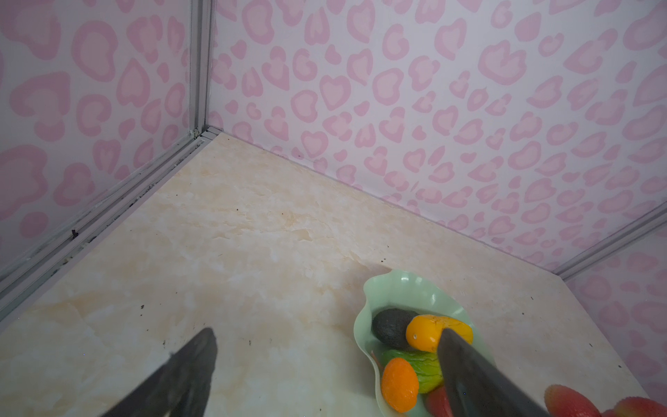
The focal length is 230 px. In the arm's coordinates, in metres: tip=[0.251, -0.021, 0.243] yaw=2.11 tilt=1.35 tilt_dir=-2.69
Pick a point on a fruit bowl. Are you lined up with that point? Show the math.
Fruit bowl: at (399, 288)
Spot straight below the gripper: below the picture
Offset right in the picture ≈ 0.212 m
Offset up in the picture ≈ 0.179 m
Picture right, in the arm's axes = (cos(yaw), sin(yaw)) = (cos(2.11), sin(2.11)) = (-0.513, 0.858)
Picture up, in the arm's axes = (-sin(yaw), cos(yaw)) = (-0.858, -0.513)
Move = offset right × picture right + offset up × picture up = 0.212 × (-0.513, 0.858) + 0.179 × (-0.858, -0.513) = (-0.262, 0.090) m
Goal = tip + move = (0.251, -0.021) + (-0.262, 0.090) = (-0.011, 0.069) m
Length of the move = √((-0.262)² + 0.090²) = 0.277 m
Lined up (within 0.02 m)? 0.277 ≥ 0.02, so no
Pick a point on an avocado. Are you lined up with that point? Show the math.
Avocado: at (392, 320)
Spot straight below the gripper: below the picture
Offset right in the picture ≈ 0.186 m
Offset up in the picture ≈ 0.126 m
Picture right, in the arm's axes = (cos(yaw), sin(yaw)) = (cos(2.11), sin(2.11)) = (-0.513, 0.858)
Picture up, in the arm's axes = (-sin(yaw), cos(yaw)) = (-0.858, -0.513)
Move = offset right × picture right + offset up × picture up = 0.186 × (-0.513, 0.858) + 0.126 × (-0.858, -0.513) = (-0.204, 0.095) m
Goal = tip + move = (0.251, -0.021) + (-0.204, 0.095) = (0.047, 0.074) m
Length of the move = √((-0.204)² + 0.095²) = 0.225 m
Lined up (within 0.02 m)? 0.225 ≥ 0.02, so no
